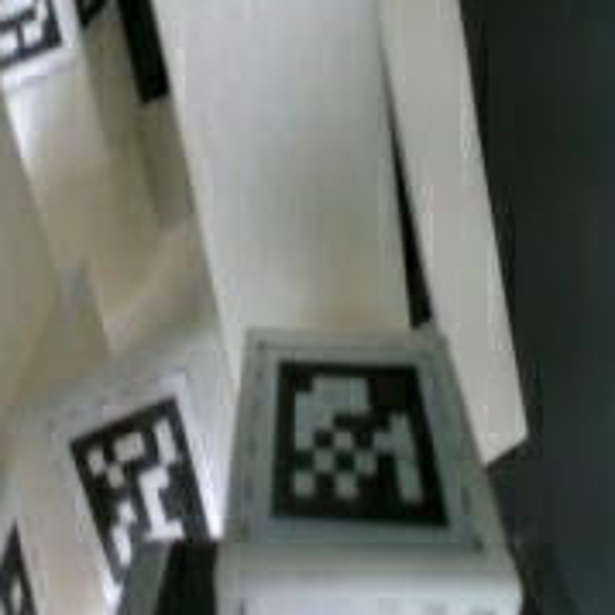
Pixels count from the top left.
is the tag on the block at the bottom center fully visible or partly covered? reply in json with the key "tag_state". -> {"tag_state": "fully visible"}
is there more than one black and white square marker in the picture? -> yes, there are several of them in view.
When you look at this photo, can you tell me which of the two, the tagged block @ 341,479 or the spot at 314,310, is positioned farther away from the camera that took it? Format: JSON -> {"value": "spot at 314,310"}
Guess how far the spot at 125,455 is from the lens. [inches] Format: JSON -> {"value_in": 3.7}
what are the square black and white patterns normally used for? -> helping cameras identify and locate things
